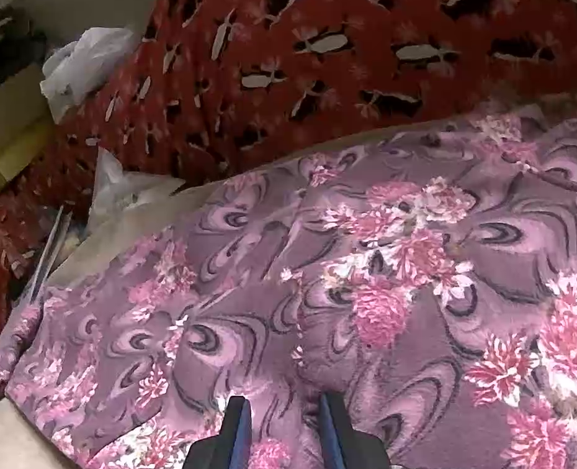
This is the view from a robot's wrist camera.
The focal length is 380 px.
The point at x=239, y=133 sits 417 millimetres from the camera.
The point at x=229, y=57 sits 354 millimetres from the camera.
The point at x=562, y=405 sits 67 millimetres from the camera.
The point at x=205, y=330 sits 157 millimetres from the camera.
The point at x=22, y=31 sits 646 millimetres from the camera.
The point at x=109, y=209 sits 525 millimetres from the camera.
